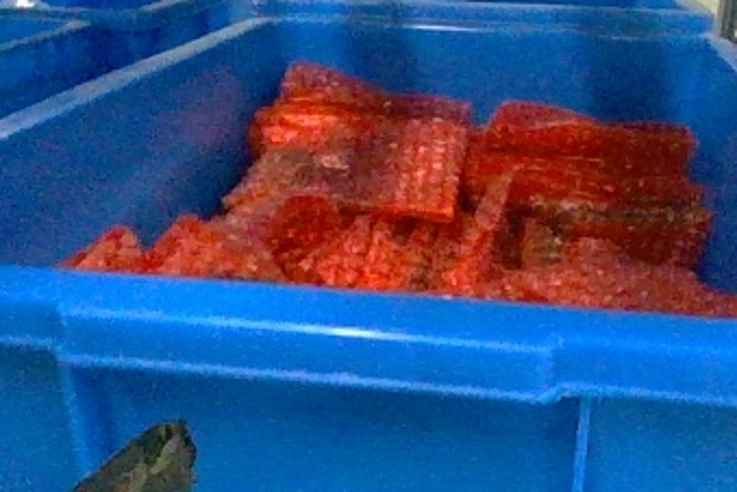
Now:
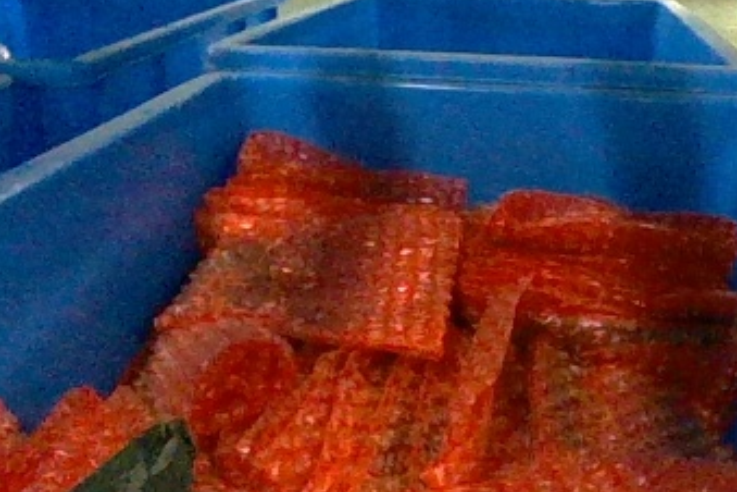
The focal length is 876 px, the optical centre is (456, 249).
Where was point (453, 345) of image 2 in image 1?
[460, 218]
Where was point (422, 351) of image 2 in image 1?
[437, 214]
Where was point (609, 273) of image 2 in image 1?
[585, 167]
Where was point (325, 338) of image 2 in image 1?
[359, 206]
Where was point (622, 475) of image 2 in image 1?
[587, 272]
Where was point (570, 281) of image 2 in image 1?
[553, 171]
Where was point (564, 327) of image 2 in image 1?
[549, 209]
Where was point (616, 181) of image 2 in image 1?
[595, 105]
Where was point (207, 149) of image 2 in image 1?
[254, 77]
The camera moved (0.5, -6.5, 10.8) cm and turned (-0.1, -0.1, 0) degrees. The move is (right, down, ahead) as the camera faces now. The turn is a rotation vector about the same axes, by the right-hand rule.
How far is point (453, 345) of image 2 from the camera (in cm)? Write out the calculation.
Same point in image 1: (460, 218)
Lens distortion: small
Without the rotation = (460, 218) rotated by (0.1, 0.1, 0) degrees = (462, 216)
Parallax in y = 216 - 345 = -129 px
Pixels from centre = 216 - 249 = -33 px
Depth = (focal length * move down - pixels from centre * move ahead) / parallax = (876 * (-6.5) - (-33) * 10.8) / (-129) = (-5694 - (-356.4)) / (-129) = -5337.6 / (-129) = 41.4 cm
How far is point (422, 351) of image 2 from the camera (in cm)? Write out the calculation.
Same point in image 1: (437, 214)
Lens distortion: small
Without the rotation = (437, 214) rotated by (0.1, 0.1, 0) degrees = (439, 212)
Parallax in y = 212 - 351 = -139 px
Pixels from centre = 212 - 249 = -37 px
Depth = (focal length * move down - pixels from centre * move ahead) / parallax = (876 * (-6.5) - (-37) * 10.8) / (-139) = (-5694 - (-399.6)) / (-139) = -5294.4 / (-139) = 38.1 cm
